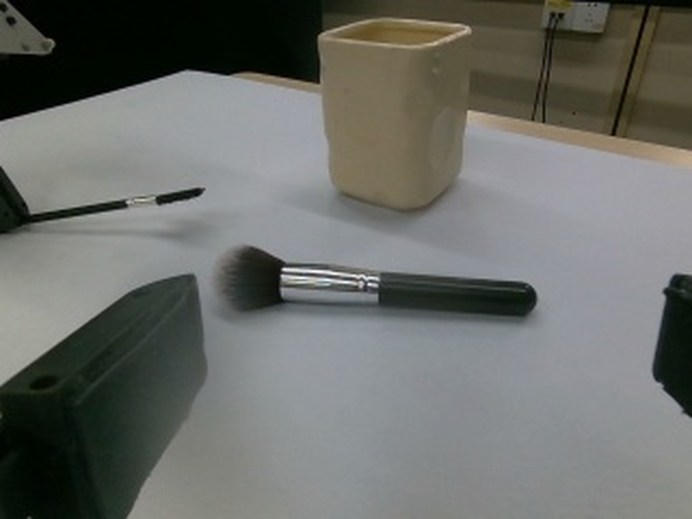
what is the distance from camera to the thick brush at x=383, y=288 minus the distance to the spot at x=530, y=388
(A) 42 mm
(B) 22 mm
A
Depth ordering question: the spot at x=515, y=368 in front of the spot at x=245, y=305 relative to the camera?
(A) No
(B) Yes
B
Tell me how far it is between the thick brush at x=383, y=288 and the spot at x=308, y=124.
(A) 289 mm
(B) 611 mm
A
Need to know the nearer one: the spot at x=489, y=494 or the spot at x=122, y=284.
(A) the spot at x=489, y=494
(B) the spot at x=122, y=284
A
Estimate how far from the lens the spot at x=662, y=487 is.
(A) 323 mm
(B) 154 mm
B
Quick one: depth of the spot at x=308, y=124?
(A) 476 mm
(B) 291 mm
A
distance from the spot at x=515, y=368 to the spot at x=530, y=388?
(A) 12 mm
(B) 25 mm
A
